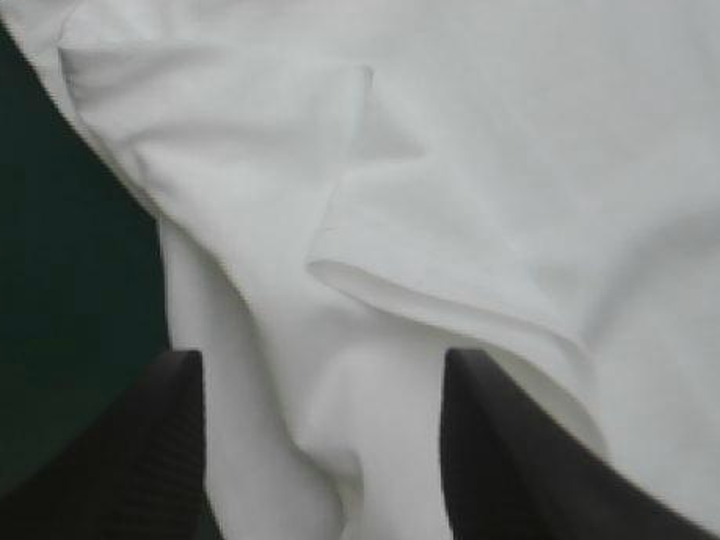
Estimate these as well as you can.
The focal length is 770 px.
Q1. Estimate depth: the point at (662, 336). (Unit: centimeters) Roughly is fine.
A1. 26 centimeters

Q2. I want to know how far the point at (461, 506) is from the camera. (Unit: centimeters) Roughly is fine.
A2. 11 centimeters

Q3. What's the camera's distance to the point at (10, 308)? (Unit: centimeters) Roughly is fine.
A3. 27 centimeters

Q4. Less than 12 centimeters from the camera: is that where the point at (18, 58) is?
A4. no

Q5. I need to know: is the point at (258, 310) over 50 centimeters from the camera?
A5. no

